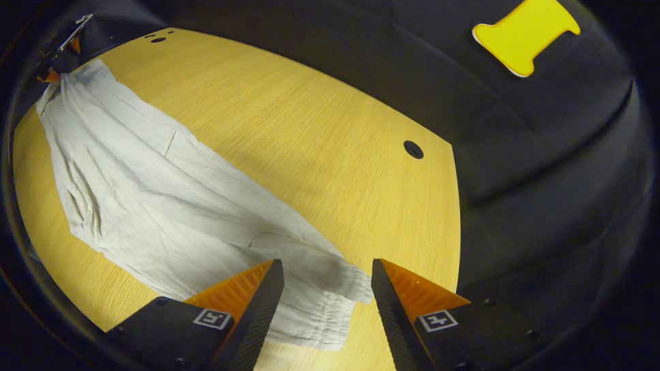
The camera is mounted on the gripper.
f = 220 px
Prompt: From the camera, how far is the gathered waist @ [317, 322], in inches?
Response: 7.9in.

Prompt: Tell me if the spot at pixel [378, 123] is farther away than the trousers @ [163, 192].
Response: Yes.

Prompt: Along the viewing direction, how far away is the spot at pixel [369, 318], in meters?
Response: 0.233m.

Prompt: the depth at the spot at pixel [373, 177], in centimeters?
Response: 38.6cm.

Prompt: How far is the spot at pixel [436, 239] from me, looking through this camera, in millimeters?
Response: 360mm.

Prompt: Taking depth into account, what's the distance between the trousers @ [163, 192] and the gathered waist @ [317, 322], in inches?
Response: 9.8in.

